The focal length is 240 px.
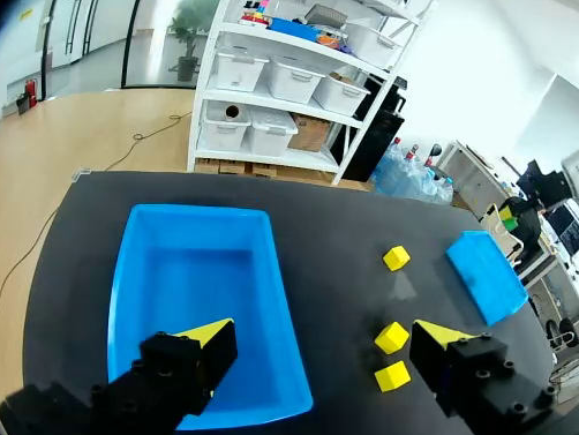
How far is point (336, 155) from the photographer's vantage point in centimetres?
194.7

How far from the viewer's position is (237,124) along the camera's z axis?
1361 millimetres

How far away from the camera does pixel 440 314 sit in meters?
0.351

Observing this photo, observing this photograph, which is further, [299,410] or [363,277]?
[363,277]

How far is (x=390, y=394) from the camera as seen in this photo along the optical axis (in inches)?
9.15

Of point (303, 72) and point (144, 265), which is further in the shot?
point (303, 72)

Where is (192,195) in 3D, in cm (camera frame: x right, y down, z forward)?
(-16.2, -3.8, 37.9)

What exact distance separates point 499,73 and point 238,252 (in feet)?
10.690

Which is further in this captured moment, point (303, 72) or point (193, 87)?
point (193, 87)

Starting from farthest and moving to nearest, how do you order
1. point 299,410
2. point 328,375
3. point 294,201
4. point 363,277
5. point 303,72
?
1. point 303,72
2. point 294,201
3. point 363,277
4. point 328,375
5. point 299,410

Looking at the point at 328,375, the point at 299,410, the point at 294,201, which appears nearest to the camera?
the point at 299,410

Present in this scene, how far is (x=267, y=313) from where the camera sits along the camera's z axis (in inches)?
9.88

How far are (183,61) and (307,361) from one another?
2999mm

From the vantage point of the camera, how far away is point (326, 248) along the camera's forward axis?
388 mm

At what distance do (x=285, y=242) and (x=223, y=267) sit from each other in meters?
0.108

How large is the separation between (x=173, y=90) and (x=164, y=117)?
0.762m

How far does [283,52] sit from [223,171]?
974 millimetres

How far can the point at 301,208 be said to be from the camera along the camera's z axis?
43.8cm

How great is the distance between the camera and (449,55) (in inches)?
61.53

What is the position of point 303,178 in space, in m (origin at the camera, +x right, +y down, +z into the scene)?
(0.105, -0.295, 1.813)

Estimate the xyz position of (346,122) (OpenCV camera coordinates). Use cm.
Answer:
(36.7, -64.3, 151.9)

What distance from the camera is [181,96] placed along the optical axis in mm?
2252

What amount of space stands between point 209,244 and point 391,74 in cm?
157.3
